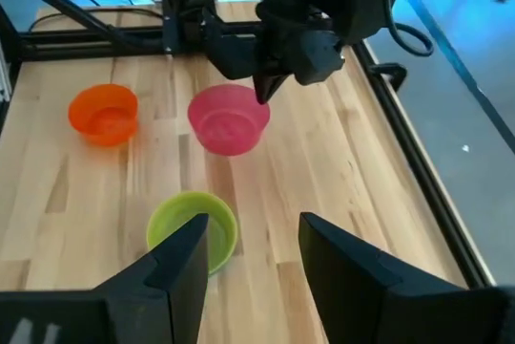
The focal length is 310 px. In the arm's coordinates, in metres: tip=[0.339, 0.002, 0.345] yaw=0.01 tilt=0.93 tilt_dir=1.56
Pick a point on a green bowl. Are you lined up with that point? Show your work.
Green bowl: at (192, 204)
Where the gripper would land if lowered straight down: (230, 333)
Gap right in the image: about -0.054 m
Gap up in the image: about 0.157 m
Image right, in the arm's axes = (cos(yaw), sin(yaw)) = (cos(0.01), sin(0.01)) = (1.000, 0.010)
Image up, in the arm's axes = (-sin(yaw), cos(yaw)) = (-0.010, 1.000)
Move = gap right * image right + gap up * image up = -0.054 * (1.000, 0.010) + 0.157 * (-0.010, 1.000) = (-0.056, 0.156) m
New position = tip + move = (0.339, 0.002) + (-0.056, 0.156) = (0.283, 0.158) m
Distance to move = sqrt((-0.056)^2 + 0.156^2) = 0.166 m
Lined up (within 0.02 m)? 0.166 >= 0.02, so no
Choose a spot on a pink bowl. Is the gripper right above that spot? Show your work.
Pink bowl: at (228, 116)
Where the gripper would land if lowered straight down: (230, 333)
Gap right in the image: about -0.004 m
Gap up in the image: about 0.293 m
Image right, in the arm's axes = (cos(yaw), sin(yaw)) = (cos(0.01), sin(0.01)) = (1.000, 0.010)
Image up, in the arm's axes = (-sin(yaw), cos(yaw)) = (-0.010, 1.000)
Move = gap right * image right + gap up * image up = -0.004 * (1.000, 0.010) + 0.293 * (-0.010, 1.000) = (-0.007, 0.293) m
New position = tip + move = (0.339, 0.002) + (-0.007, 0.293) = (0.332, 0.295) m
Distance to move = sqrt((-0.007)^2 + 0.293^2) = 0.293 m
Lined up (within 0.02 m)? 0.293 >= 0.02, so no
